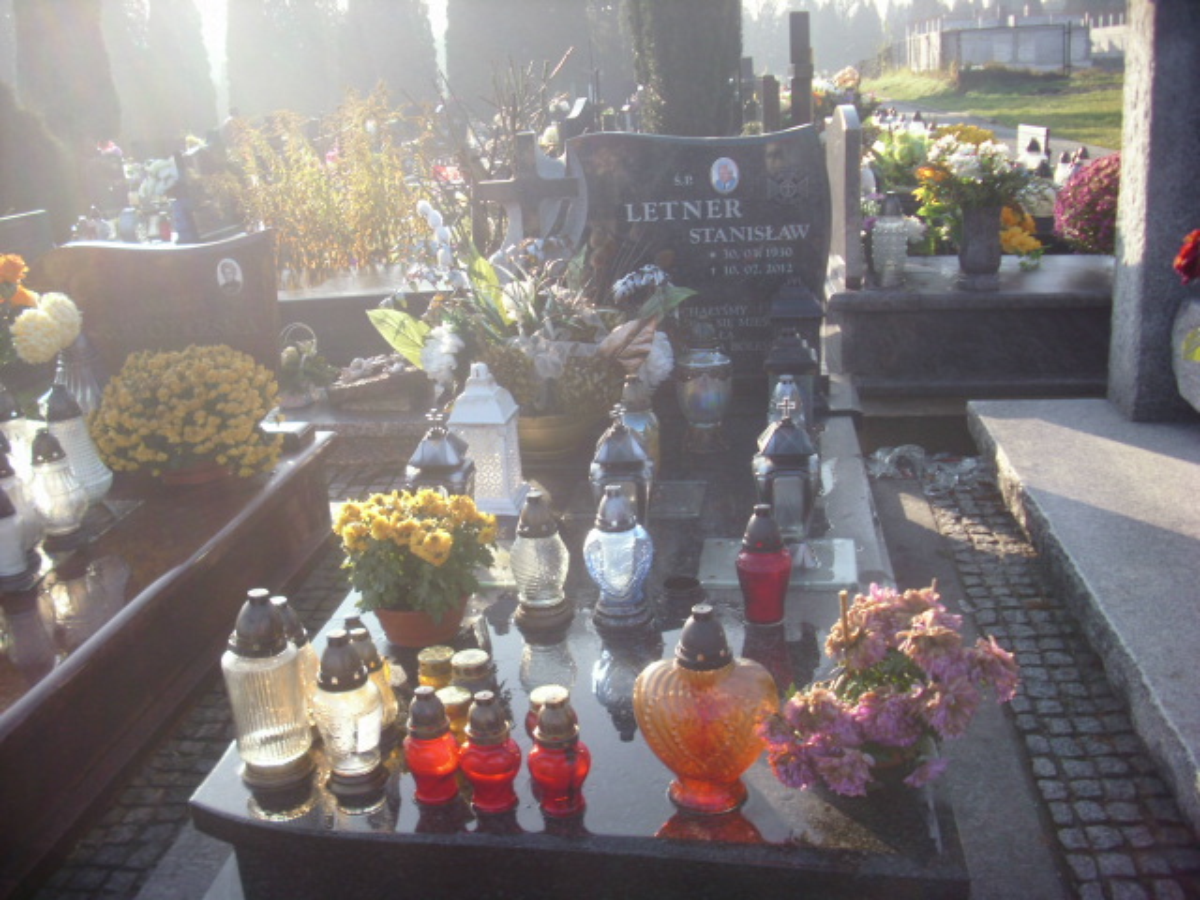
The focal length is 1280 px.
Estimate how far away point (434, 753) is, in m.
1.712
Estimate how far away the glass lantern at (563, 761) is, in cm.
185.6
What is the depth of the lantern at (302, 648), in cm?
206.6
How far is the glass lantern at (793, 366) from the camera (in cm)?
328.7
